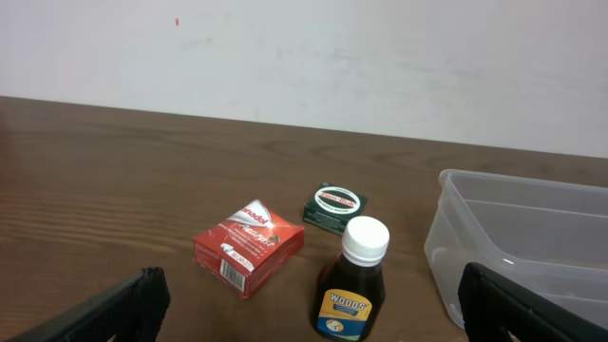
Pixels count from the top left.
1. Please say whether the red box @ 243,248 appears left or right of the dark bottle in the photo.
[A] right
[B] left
[B] left
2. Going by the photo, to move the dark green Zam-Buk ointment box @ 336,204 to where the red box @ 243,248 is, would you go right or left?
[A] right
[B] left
[B] left
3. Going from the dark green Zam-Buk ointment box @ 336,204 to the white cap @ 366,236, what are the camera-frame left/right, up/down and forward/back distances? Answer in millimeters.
3 millimetres to the right; 3 millimetres down; 167 millimetres back
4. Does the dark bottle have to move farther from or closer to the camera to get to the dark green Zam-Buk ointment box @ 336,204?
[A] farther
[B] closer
[A] farther
